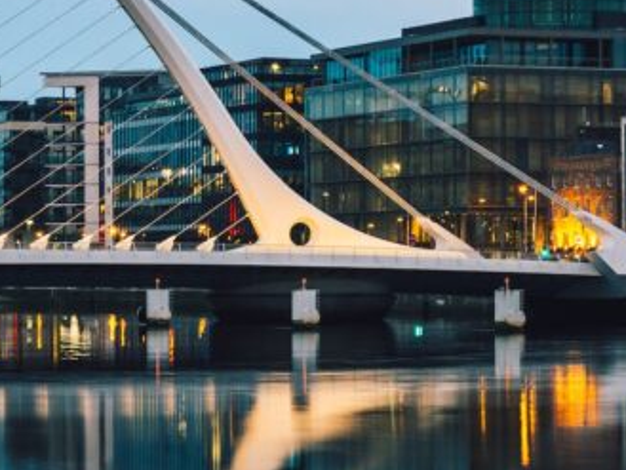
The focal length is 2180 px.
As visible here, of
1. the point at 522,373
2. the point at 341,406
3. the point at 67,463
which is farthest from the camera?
the point at 522,373

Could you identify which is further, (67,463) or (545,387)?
(545,387)

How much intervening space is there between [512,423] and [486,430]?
6.12 feet

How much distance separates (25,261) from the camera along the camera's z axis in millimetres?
77962

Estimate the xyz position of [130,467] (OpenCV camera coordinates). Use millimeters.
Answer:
(-3154, 4008, 37644)

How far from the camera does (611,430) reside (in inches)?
1700

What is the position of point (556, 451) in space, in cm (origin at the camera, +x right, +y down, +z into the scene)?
(434, 387, 3911)

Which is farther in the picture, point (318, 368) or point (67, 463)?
point (318, 368)

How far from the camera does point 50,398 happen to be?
54128 mm

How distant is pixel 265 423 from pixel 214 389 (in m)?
11.1

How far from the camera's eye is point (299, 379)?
59814mm

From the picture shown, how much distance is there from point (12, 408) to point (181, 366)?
56.4 feet

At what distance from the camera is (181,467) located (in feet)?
123

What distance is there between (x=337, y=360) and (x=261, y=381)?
10.4m

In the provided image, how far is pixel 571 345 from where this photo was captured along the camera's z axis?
79.6m

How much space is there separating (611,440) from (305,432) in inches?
238

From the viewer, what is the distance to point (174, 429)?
147 feet

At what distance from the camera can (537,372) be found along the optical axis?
206 ft

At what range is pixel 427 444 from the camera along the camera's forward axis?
40525mm

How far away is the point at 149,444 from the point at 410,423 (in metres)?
6.14

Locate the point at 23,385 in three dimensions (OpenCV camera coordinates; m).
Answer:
(-7.93, 4.12, 59.72)

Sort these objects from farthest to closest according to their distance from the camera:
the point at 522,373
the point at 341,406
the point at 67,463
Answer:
the point at 522,373
the point at 341,406
the point at 67,463

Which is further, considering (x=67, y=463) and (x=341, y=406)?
(x=341, y=406)
